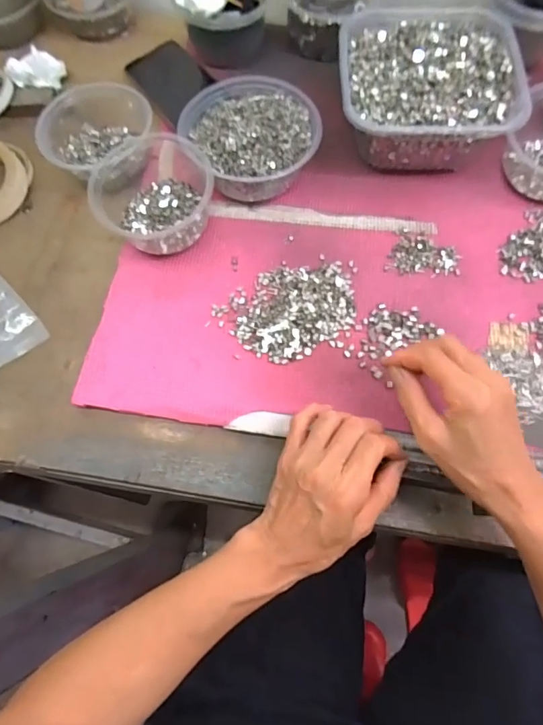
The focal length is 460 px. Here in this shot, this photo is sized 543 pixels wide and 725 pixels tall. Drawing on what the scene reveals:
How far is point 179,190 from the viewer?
466 mm

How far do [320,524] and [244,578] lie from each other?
0.068 m

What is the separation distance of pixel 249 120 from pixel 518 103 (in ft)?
0.838

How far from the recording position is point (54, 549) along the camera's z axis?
102.0 centimetres

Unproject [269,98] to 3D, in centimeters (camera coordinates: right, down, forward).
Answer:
(-0.2, -26.4, 45.8)

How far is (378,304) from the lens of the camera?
1.427 ft

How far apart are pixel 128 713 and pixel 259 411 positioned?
0.229 meters

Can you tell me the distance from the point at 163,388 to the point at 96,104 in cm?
33.8

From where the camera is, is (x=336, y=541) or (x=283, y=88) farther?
(x=283, y=88)

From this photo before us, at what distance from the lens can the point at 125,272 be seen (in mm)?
453

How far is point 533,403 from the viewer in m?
0.397

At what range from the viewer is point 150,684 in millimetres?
310

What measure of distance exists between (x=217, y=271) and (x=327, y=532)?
0.266 m

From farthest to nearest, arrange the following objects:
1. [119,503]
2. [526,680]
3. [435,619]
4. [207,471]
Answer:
[119,503]
[435,619]
[526,680]
[207,471]

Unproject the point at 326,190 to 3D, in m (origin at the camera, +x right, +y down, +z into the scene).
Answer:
(0.059, -0.184, 0.488)

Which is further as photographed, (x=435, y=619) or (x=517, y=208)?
(x=435, y=619)

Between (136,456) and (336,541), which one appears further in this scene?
(136,456)

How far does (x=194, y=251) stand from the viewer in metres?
0.461

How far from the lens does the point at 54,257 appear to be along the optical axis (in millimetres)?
475

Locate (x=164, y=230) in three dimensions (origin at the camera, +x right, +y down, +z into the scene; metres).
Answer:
(-0.105, -0.129, 0.446)

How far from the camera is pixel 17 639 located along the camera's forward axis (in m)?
0.536

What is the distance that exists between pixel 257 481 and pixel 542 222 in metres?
0.382

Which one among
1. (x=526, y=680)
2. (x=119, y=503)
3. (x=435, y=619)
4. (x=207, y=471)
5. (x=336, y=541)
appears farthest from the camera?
(x=119, y=503)
